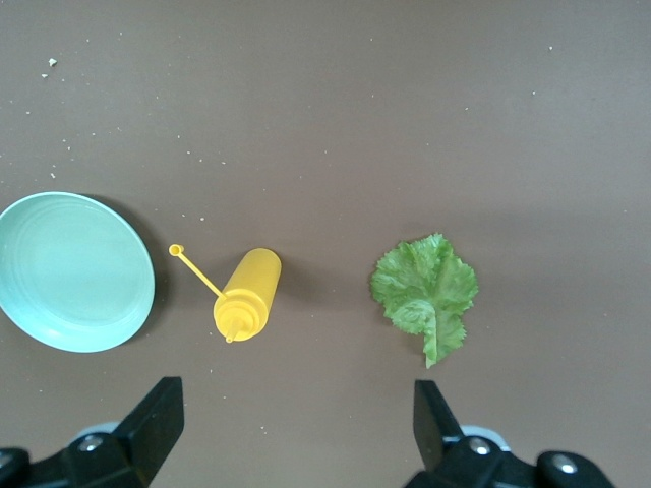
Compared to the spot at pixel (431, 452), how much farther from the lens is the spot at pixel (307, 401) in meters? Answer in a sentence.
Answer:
Compared with the spot at pixel (431, 452), the spot at pixel (307, 401) is farther from the lens by 0.405 metres.
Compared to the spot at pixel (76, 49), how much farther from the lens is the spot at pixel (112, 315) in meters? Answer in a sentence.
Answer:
Compared with the spot at pixel (76, 49), the spot at pixel (112, 315) is farther from the lens by 0.073 metres.
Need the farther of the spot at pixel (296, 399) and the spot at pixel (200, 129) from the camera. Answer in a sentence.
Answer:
Of the pair the spot at pixel (296, 399) and the spot at pixel (200, 129), the one farther out is the spot at pixel (296, 399).
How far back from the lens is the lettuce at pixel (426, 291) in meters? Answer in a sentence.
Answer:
The camera is separated from the lettuce at pixel (426, 291) by 0.471 metres.
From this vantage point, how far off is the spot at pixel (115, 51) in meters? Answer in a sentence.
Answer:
Looking through the camera, the spot at pixel (115, 51) is about 0.420 metres away.
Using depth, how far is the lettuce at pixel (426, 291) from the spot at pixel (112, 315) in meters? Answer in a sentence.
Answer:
The spot at pixel (112, 315) lies at a distance from the lettuce at pixel (426, 291) of about 0.392 metres.
